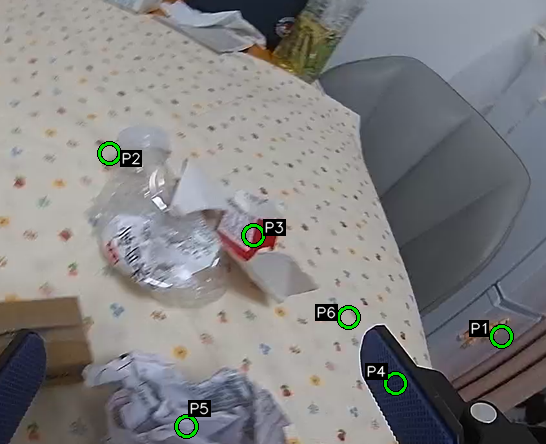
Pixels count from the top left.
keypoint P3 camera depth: 278 millimetres.
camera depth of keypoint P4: 91 millimetres.
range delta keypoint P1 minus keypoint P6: 909 millimetres.
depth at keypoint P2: 259 millimetres.
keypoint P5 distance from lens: 118 millimetres.
